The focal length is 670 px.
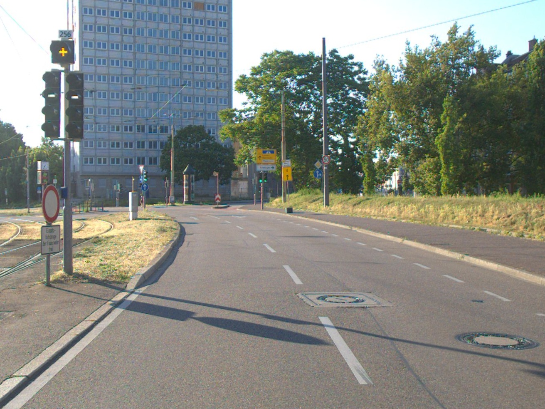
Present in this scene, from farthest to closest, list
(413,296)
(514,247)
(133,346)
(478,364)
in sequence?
1. (514,247)
2. (413,296)
3. (133,346)
4. (478,364)

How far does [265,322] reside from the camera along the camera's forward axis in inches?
321

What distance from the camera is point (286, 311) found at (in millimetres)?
8834

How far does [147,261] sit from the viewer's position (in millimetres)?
14276

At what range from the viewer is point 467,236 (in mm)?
21638

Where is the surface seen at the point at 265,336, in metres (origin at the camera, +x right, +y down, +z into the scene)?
(-0.08, 1.38, 7.41)

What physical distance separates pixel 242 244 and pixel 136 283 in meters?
9.62

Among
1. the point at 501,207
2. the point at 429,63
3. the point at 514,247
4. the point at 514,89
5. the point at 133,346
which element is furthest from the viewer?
the point at 429,63

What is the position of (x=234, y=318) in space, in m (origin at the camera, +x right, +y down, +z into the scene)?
(-0.47, 1.36, 8.36)

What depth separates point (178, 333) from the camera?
7.45 m

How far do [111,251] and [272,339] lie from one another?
11.3m

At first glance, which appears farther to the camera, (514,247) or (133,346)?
(514,247)

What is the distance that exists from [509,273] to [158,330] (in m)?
8.17

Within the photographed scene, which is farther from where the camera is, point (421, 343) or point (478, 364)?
point (421, 343)

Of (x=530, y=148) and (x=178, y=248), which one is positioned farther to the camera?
(x=530, y=148)

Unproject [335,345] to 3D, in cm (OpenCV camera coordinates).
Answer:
(65, 138, 696)

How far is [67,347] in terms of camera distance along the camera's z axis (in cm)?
655

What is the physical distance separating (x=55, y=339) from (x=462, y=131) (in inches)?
1724

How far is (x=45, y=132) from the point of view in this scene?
433 inches

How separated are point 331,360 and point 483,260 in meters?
9.47

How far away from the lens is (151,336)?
24.0 feet

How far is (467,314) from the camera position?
29.4ft

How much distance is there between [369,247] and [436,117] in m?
28.2
